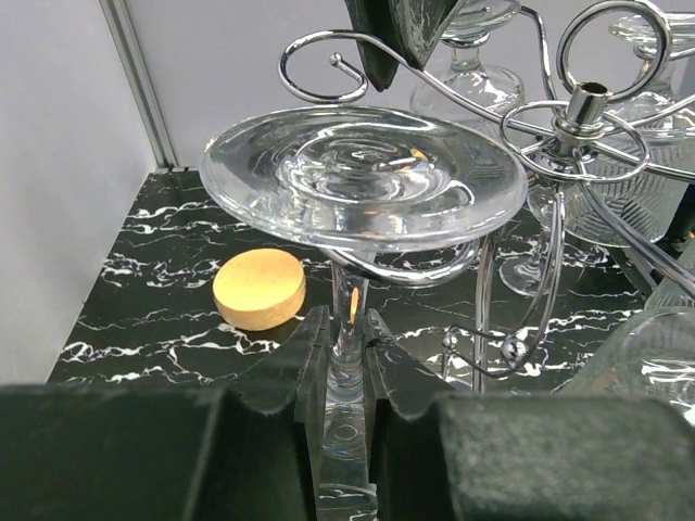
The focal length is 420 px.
**Question:** Can you tell how much farther the camera is from the spot at column 278, row 40 than from the spot at column 30, row 249, in inches? A rough figure will do. Format: JSON
**Answer:** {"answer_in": 10}

**Question:** Can you tell how much farther the camera is from the spot at column 150, row 239 than from the spot at column 5, row 234, in inches? A rough figure will do. Format: JSON
**Answer:** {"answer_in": 8}

**Question:** In this photo, does the spot at column 449, row 289 lie less than 30 in from the point the shot was taken from? Format: JSON
**Answer:** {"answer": true}

**Question:** Please report the distance between the lens and the spot at column 46, row 166. (Unit: inches) A rough figure will do. Format: JSON
**Answer:** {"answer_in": 19}

**Question:** Work out how far the spot at column 39, row 180 is from the camera's viewpoint. (Unit: inches) A rough figure will do. Format: JSON
**Answer:** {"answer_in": 18}

